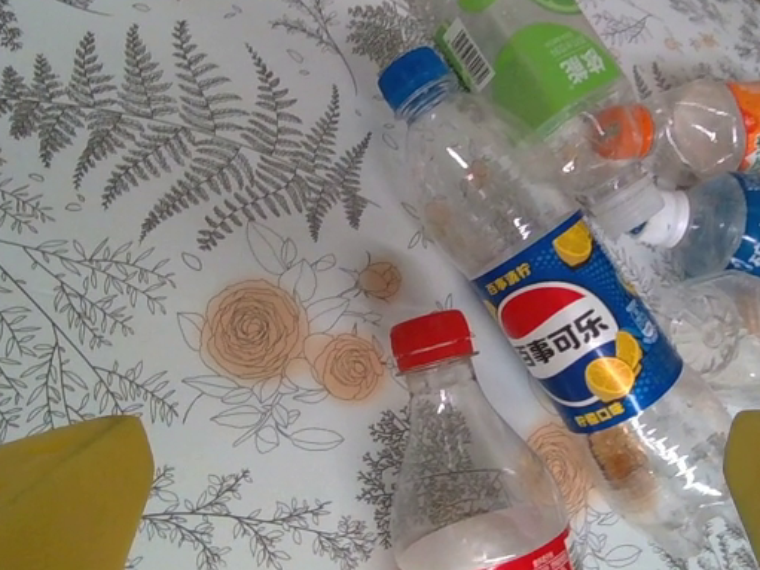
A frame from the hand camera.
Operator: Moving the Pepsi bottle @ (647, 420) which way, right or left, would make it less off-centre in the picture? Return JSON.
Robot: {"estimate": "left"}
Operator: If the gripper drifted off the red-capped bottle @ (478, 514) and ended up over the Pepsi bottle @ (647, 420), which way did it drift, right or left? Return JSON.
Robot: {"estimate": "right"}
